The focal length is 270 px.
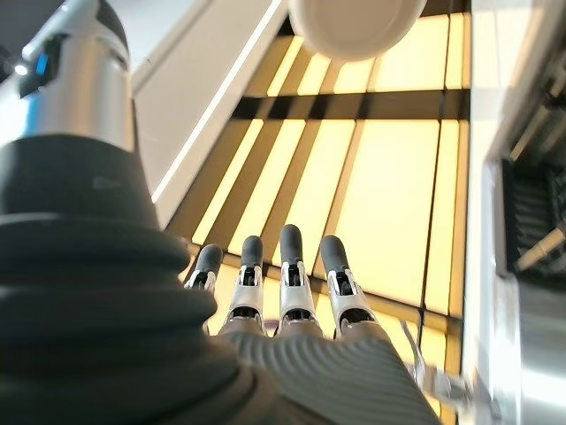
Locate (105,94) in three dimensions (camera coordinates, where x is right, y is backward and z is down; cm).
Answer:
(-3.4, -6.1, -2.3)

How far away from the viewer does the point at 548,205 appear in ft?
1.315

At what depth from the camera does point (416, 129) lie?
2.574 ft

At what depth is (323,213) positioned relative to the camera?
72.3 centimetres

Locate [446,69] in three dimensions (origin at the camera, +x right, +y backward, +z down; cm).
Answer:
(55.5, -85.1, -39.2)

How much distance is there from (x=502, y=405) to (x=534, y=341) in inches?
3.41

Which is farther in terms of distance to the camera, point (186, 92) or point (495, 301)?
point (186, 92)

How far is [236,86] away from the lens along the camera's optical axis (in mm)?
1064

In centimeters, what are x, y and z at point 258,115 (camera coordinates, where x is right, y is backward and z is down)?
(-1.8, -107.7, -32.3)

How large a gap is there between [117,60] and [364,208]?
2.268 ft

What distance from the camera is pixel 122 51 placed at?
68 mm

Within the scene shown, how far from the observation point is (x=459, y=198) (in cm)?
64.0

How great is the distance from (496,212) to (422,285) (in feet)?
0.655

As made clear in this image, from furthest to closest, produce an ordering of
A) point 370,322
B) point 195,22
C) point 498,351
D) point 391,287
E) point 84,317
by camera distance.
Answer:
1. point 195,22
2. point 391,287
3. point 498,351
4. point 370,322
5. point 84,317

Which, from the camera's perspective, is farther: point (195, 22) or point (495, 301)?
point (195, 22)

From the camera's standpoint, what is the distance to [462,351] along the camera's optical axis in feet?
1.463

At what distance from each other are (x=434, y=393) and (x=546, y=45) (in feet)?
1.459

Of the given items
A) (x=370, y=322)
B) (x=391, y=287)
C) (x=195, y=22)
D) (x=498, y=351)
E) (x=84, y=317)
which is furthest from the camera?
(x=195, y=22)

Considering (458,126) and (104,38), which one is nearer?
(104,38)

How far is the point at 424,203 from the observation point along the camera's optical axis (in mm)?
659

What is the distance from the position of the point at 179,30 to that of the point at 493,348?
969 millimetres

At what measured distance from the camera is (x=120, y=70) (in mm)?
67

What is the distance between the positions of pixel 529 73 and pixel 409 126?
439 millimetres
